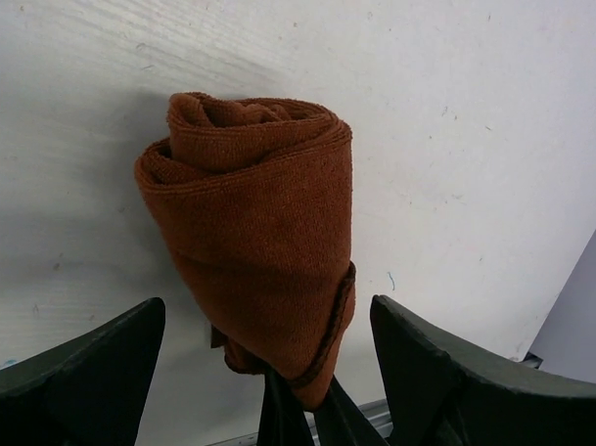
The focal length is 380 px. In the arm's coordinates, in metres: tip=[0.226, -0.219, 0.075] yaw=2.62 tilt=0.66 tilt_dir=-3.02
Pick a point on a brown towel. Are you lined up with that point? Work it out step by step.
Brown towel: pixel (247, 186)
Going straight down, the gripper lands at: (265, 297)
Gap right in the picture: about -0.006 m
Gap up in the picture: about 0.047 m
Picture right, in the arm's axes = (cos(yaw), sin(yaw)) = (cos(2.62), sin(2.62)) = (-0.867, 0.498)
Picture up, in the arm's axes = (-sin(yaw), cos(yaw)) = (-0.498, -0.867)
Move = gap right * picture right + gap up * picture up = -0.006 * (-0.867, 0.498) + 0.047 * (-0.498, -0.867) = (-0.018, -0.044) m
Target = tip + move = (0.226, -0.219) + (-0.018, -0.044) = (0.208, -0.263) m
Length of the move = sqrt((-0.018)^2 + (-0.044)^2) = 0.048 m
Lined up (within 0.02 m)? 0.048 >= 0.02, so no
